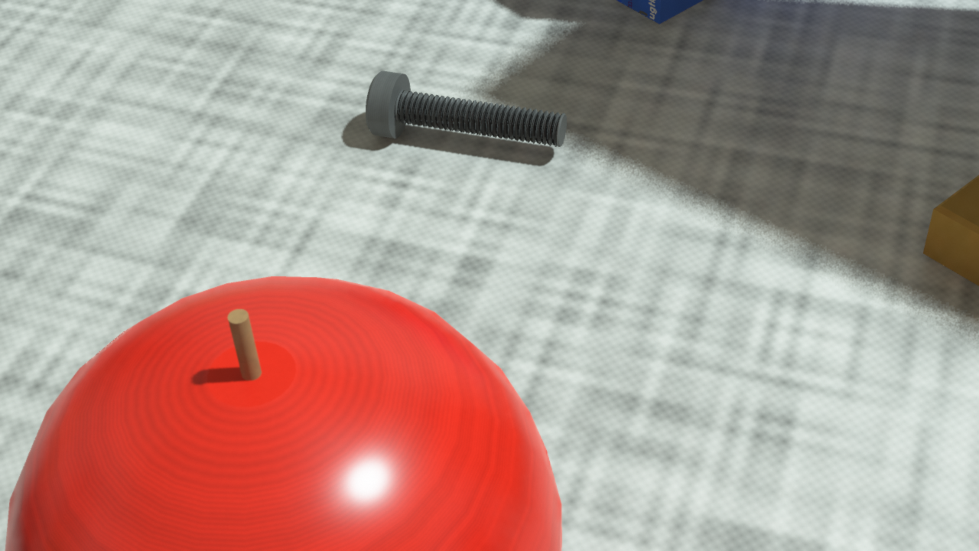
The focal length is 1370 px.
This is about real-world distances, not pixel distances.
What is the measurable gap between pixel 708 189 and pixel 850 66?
60mm

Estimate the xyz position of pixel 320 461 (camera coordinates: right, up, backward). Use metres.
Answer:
(-0.020, -0.022, -0.165)

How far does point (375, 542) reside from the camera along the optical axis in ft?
0.53

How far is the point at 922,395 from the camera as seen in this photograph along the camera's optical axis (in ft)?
0.85

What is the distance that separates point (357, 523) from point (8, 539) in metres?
0.05

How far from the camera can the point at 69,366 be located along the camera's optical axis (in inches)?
10.82

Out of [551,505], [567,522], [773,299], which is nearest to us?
[551,505]

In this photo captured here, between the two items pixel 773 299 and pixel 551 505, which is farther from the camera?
pixel 773 299

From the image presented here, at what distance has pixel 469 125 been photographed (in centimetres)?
31.4

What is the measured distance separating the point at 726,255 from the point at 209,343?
14.2 cm

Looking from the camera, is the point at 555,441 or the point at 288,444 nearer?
the point at 288,444

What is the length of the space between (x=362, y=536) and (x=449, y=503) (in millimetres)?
12

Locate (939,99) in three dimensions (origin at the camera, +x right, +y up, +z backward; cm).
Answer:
(10.7, 4.2, -32.7)

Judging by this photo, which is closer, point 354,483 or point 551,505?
point 354,483

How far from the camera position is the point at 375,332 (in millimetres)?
181

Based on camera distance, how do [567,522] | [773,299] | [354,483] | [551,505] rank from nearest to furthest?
[354,483], [551,505], [567,522], [773,299]

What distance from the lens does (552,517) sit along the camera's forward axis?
0.19 meters

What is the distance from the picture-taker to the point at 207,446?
166 millimetres

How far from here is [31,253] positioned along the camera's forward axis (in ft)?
0.98

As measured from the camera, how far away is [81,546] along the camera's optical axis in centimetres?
16.6

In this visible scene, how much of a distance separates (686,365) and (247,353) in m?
0.12

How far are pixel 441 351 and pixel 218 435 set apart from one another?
33mm

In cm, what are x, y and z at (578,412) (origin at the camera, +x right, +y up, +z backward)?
(1.7, -2.6, -26.0)
